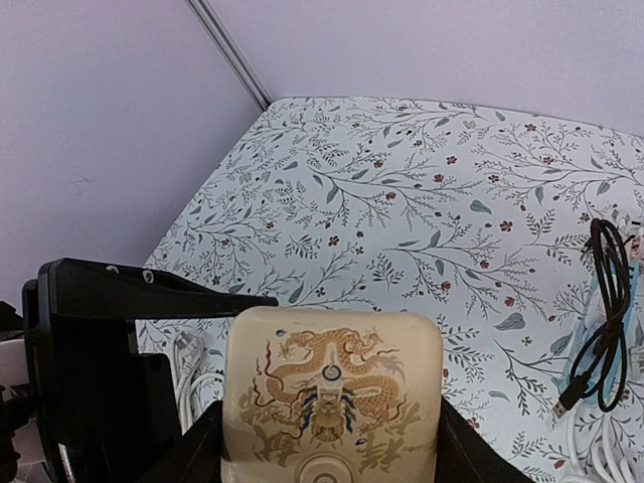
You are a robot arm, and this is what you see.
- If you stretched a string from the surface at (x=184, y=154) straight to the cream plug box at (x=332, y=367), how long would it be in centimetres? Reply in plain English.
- Measured in 3D, the distance from the surface at (x=184, y=154) to the cream plug box at (x=332, y=367) is 75.7 cm.
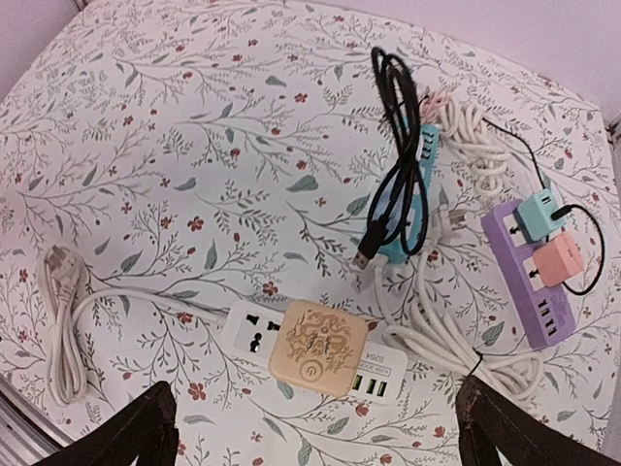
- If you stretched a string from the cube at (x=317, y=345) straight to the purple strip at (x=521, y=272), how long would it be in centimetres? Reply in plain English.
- Measured in 3D, the distance from the cube at (x=317, y=345) to the purple strip at (x=521, y=272) is 22.1 cm.
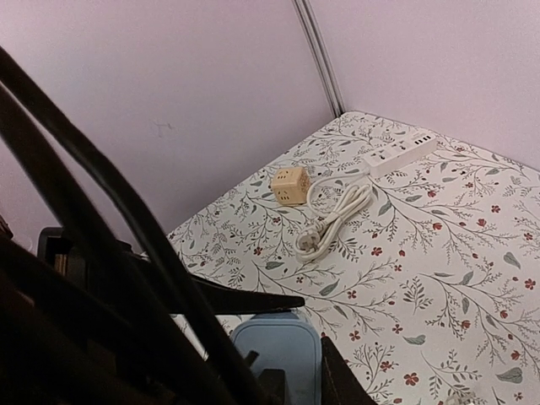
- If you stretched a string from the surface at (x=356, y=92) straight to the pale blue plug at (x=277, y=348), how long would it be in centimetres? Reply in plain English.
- Measured in 3D, the distance from the surface at (x=356, y=92) to the pale blue plug at (x=277, y=348) is 75.4 cm.
